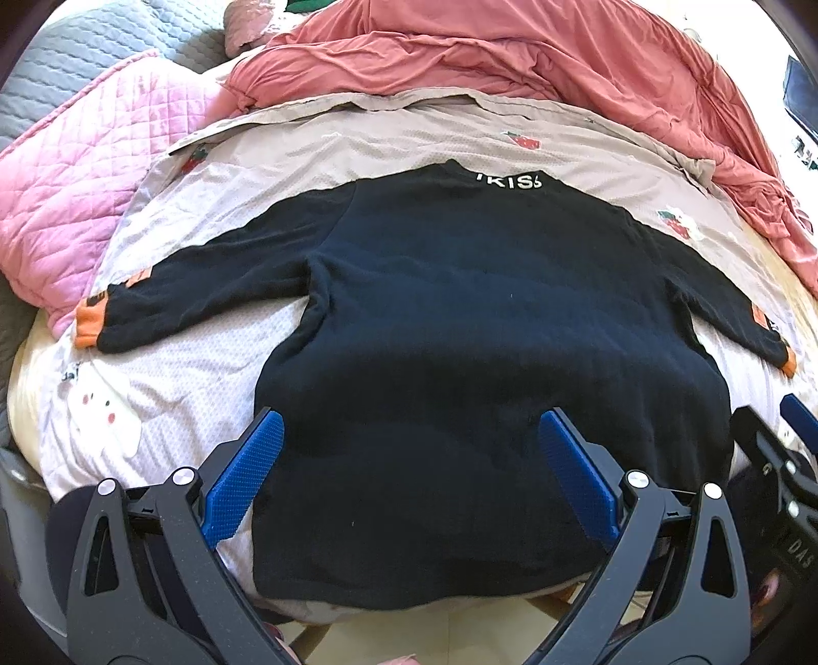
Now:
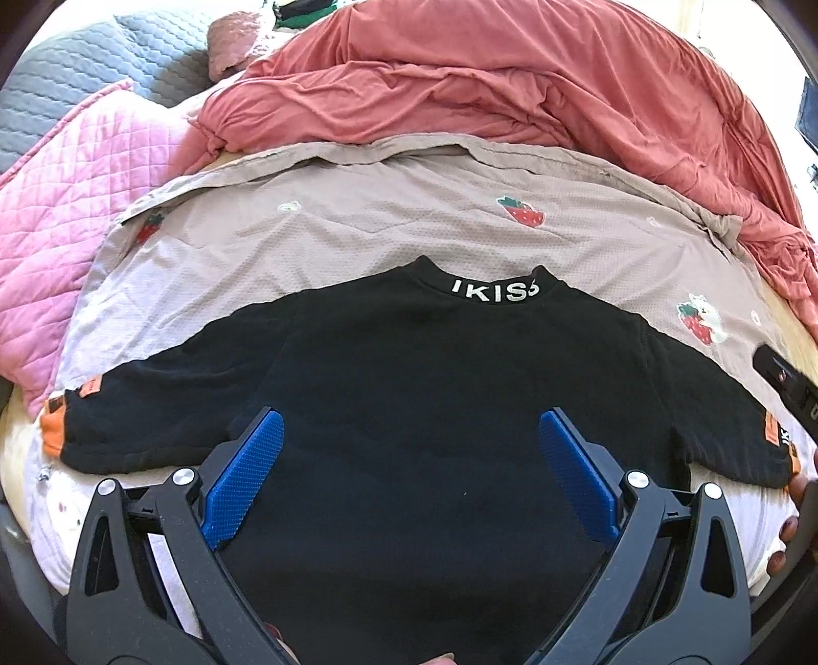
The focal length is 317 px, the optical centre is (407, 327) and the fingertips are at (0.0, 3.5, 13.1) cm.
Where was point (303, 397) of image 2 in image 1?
[368, 238]
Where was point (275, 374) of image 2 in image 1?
[341, 226]
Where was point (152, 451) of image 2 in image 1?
[214, 301]
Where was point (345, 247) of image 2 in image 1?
[386, 157]
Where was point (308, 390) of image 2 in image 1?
[372, 233]
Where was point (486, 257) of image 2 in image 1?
[498, 165]
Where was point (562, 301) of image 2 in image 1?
[560, 192]
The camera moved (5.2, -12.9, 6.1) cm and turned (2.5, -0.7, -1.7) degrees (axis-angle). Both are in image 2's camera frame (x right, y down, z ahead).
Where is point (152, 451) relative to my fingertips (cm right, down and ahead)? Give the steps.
Same point in image 1: (214, 301)
Lens distortion: too large to triangulate
Depth by eye: about 19.1 cm
Right of the camera: about -22.1 cm
Down from the camera: about 10.7 cm
From the fingertips = (right, down, depth) - fingertips = (-22.1, 10.7, 19.1) - (0.0, 3.5, 13.1) = (-22.1, 7.2, 6.0) cm
Between the fingers? no
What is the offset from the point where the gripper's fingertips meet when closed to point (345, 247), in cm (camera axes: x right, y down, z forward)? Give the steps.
Same point in image 1: (386, 157)
Lens distortion: too large to triangulate
Depth by eye: about 34.0 cm
Right of the camera: about -6.9 cm
Down from the camera: about -8.9 cm
From the fingertips = (right, down, depth) - fingertips = (-6.9, -8.9, 34.0) - (0.0, 3.5, 13.1) = (-6.9, -12.4, 20.9) cm
Between the fingers? no
